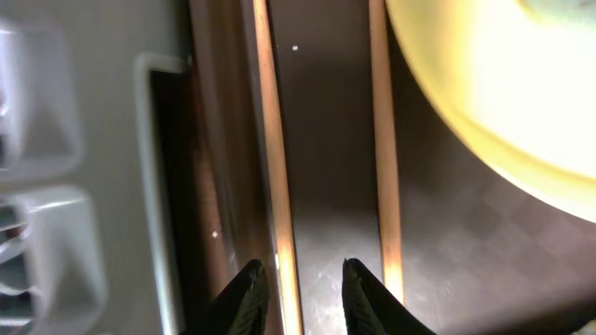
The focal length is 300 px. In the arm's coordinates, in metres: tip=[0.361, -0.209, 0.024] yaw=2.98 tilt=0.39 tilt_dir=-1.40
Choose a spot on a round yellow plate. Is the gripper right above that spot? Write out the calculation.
Round yellow plate: pixel (484, 84)
Where the gripper would land: (307, 245)
Error right in the image ≈ 0.059 m
Error up in the image ≈ 0.061 m
Image right, in the arm's axes = (cos(yaw), sin(yaw)) = (cos(2.98), sin(2.98)) = (-0.987, 0.161)
Image up, in the arm's axes = (-sin(yaw), cos(yaw)) = (-0.161, -0.987)
Move = error right * image right + error up * image up = 0.059 * (-0.987, 0.161) + 0.061 * (-0.161, -0.987) = (-0.068, -0.051) m
New position = tip + move = (0.361, -0.209) + (-0.068, -0.051) = (0.293, -0.260) m
Length of the move = sqrt((-0.068)^2 + (-0.051)^2) = 0.085 m
Lined up (within 0.02 m)? 0.085 >= 0.02, so no
